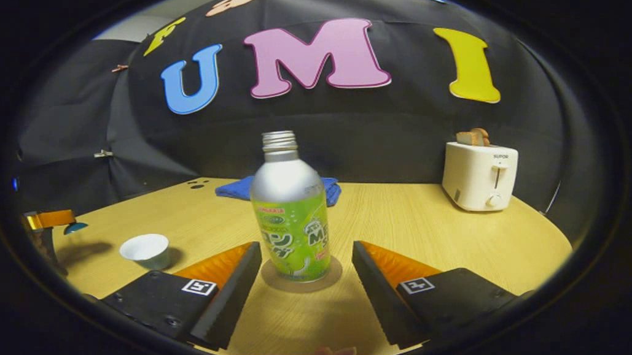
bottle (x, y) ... (290, 212)
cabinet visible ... No.
